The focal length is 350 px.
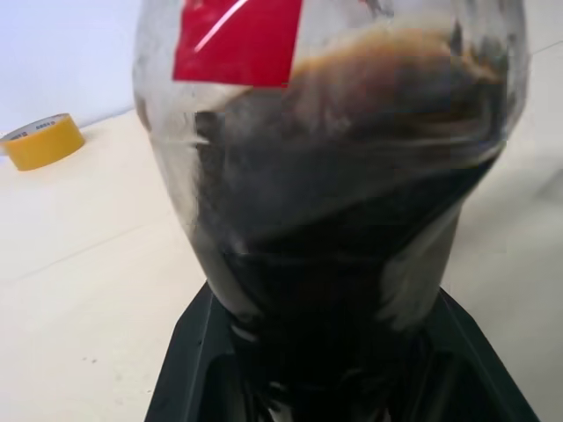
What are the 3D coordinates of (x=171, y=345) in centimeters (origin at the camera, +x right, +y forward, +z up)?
(-2.1, 6.5, -2.5)

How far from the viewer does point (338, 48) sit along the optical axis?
2.43 inches

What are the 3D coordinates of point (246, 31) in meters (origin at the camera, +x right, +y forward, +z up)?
(-0.009, 0.083, 0.045)

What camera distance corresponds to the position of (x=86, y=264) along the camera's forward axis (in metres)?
0.221

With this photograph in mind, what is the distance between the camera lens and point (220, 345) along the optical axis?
64 mm

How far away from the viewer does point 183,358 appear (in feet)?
0.202

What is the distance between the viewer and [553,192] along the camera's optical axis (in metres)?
0.177

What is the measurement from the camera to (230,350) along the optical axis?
0.064 meters

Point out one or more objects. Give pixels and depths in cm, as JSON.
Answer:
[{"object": "red label", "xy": [236, 40], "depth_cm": 8.4}]

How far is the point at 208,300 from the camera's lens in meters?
0.074

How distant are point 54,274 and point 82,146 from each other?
0.933ft

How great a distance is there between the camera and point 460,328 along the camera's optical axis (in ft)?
0.225
